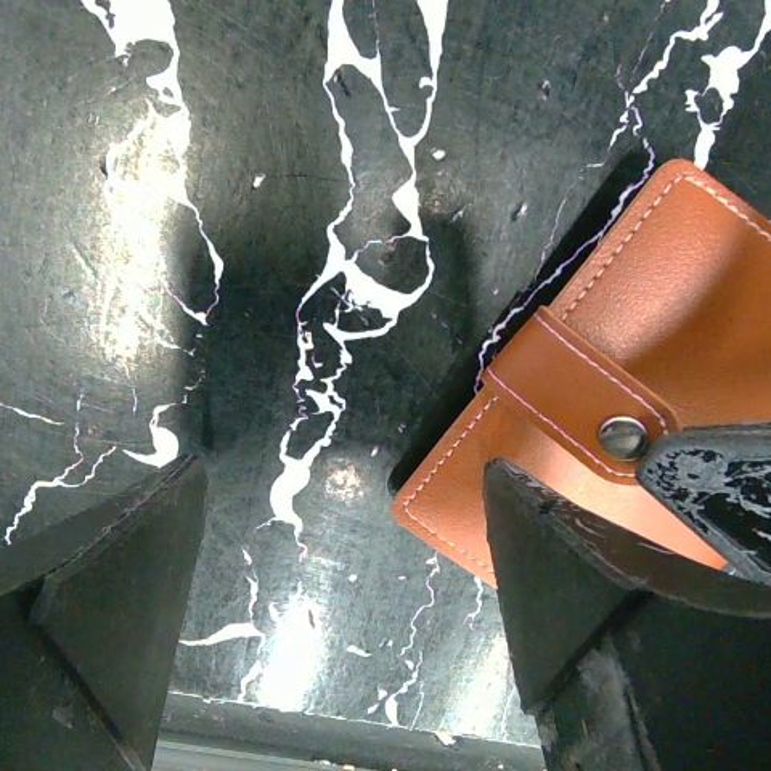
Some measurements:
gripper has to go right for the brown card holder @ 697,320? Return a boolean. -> true
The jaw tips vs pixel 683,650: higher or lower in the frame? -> higher
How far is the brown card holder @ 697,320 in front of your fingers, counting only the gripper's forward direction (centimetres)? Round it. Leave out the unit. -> 2
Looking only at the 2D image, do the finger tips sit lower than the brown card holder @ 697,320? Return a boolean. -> true
